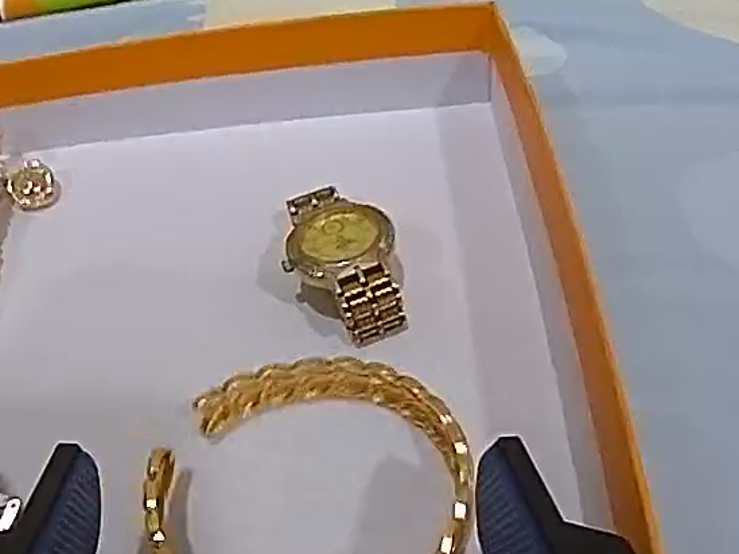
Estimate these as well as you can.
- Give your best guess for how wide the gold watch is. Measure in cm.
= 2
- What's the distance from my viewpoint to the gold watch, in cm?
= 17
